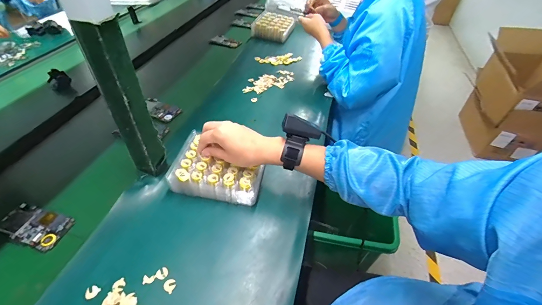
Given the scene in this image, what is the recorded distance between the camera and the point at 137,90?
0.432 meters

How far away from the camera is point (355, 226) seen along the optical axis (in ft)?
3.299

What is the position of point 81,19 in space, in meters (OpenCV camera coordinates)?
(-0.238, -0.167, 0.336)

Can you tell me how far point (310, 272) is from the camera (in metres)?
0.653

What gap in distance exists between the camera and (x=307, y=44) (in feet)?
3.569

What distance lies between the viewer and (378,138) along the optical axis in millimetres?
1166

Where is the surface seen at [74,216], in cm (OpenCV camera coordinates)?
(-36.8, 11.9, 50.1)

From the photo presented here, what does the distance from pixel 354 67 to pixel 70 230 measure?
755 mm

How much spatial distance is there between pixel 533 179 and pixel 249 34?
106.2 centimetres

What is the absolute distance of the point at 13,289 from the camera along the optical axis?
403 mm

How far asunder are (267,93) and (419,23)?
1.426 ft

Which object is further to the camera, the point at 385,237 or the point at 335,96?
the point at 385,237

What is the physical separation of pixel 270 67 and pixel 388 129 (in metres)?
0.549

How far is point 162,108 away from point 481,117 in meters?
1.795

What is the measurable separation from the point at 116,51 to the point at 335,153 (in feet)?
1.204

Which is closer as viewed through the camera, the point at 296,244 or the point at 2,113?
the point at 296,244

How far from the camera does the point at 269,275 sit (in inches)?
16.84

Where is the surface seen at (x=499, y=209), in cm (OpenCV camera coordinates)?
(25.0, 6.2, 29.2)

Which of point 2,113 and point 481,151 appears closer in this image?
point 2,113

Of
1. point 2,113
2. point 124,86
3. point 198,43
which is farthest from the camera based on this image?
point 198,43

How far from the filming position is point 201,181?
19.94 inches

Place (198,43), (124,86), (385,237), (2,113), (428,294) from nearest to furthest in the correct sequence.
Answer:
(124,86)
(428,294)
(2,113)
(385,237)
(198,43)

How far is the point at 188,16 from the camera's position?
1.735 metres
